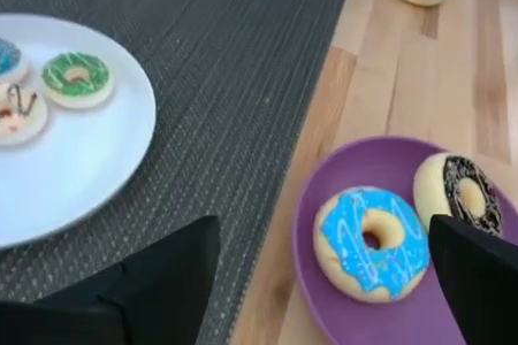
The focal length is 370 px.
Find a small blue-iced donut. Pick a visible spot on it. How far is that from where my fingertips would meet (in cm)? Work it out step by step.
Where the fingertips would meet: at (328, 235), depth ≈ 11.0 cm
Small blue-iced donut: at (374, 270), depth ≈ 23.9 cm
Ahead = object depth - fingertip depth = 23.9 - 11.0 = 12.9 cm
Right of the fingertips ≈ 4.2 cm
Down from the fingertips ≈ 4.6 cm
Straight-line distance = sqrt(ahead^2 + right^2 + down^2) = sqrt(12.9^2 + 4.2^2 + 4.6^2) = 14.3 cm
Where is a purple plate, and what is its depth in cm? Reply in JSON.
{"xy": [397, 337], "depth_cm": 24.8}
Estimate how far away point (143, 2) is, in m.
0.364
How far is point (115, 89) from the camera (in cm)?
28.9
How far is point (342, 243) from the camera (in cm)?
24.4
